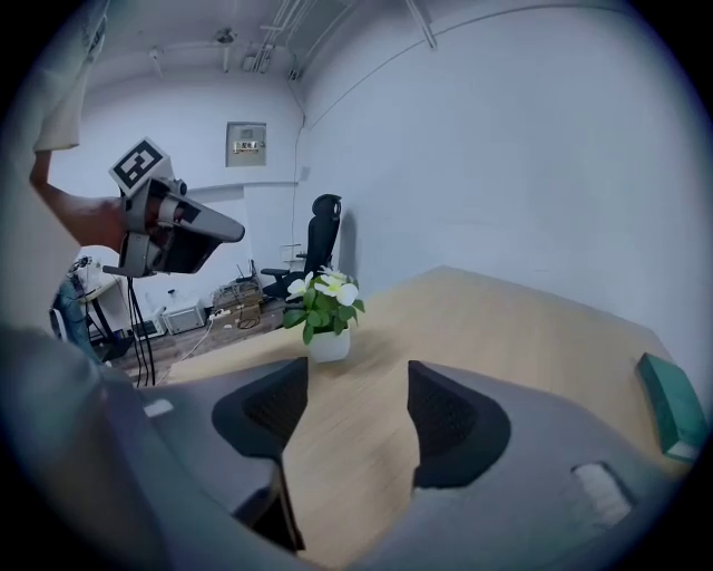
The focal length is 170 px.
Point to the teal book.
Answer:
(671, 419)

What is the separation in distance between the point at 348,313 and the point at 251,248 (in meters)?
1.978

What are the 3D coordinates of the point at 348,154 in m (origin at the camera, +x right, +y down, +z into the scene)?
(-0.062, -0.996, 1.134)

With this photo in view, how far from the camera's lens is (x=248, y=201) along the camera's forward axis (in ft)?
5.157

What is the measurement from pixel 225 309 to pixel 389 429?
1967 millimetres

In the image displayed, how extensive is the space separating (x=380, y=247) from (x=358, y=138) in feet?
2.723

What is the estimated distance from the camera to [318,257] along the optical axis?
1168mm

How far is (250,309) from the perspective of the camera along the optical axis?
1611 mm

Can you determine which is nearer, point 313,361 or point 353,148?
point 313,361

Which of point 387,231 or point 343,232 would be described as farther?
point 343,232

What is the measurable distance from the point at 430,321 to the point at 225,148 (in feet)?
7.544

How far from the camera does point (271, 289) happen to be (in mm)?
1285

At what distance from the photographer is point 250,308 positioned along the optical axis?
1.614m

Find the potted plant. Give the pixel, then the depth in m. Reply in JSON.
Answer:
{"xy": [326, 312], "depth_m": 0.213}

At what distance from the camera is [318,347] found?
9.19 inches

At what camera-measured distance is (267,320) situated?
1.639m

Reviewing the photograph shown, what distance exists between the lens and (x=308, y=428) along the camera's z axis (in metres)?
0.150

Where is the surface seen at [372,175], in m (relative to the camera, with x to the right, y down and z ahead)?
(0.111, -0.712, 1.020)

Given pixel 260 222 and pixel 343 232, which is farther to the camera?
pixel 260 222
